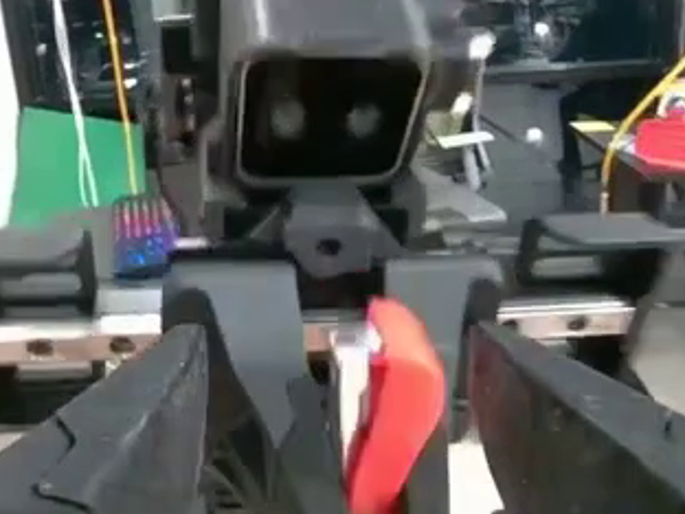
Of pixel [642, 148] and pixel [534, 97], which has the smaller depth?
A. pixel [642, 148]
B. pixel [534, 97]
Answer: A
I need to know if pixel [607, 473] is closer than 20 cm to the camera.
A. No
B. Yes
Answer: B
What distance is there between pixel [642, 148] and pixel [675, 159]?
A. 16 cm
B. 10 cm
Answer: B
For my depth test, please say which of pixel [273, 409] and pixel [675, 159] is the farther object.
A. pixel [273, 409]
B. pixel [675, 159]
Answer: B
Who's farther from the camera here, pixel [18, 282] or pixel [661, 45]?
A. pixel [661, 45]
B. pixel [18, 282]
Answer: A
